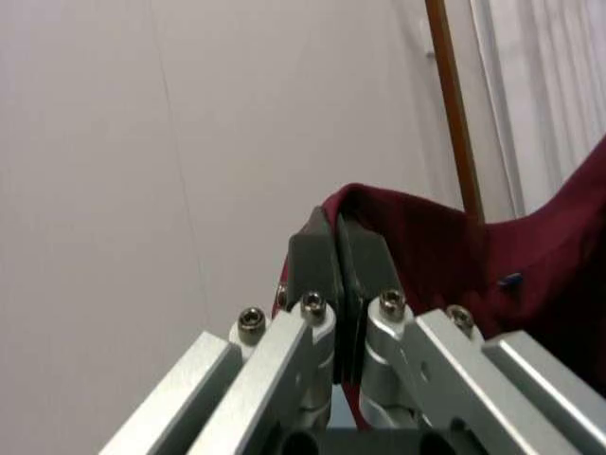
Question: Estimate the distance between the camera and pixel column 188, row 134. Reply in plain English.
Answer: It's roughly 64.4 centimeters from the lens.

Question: How far is pixel column 119, row 40 beyond pixel column 31, row 333 as seen from the camera? Reply in plain English.
Answer: Estimated 8.4 centimeters.

Question: How far off is pixel column 218, row 294 from whoever took this picture? Reply in plain English.
Answer: Its depth is about 66.5 centimeters.

Question: what is distance of pixel column 85, row 195 to the camera
Reply in plain English.
Answer: I'd estimate 54.5 centimeters.

Question: Need depth of pixel column 211, row 37 from the camera. Reply in plain English.
Answer: That's 67.6 centimeters.

Question: How far is pixel column 262, row 125 from me, looking through this camera? Reply in plain English.
Answer: I'd estimate 72.7 centimeters.

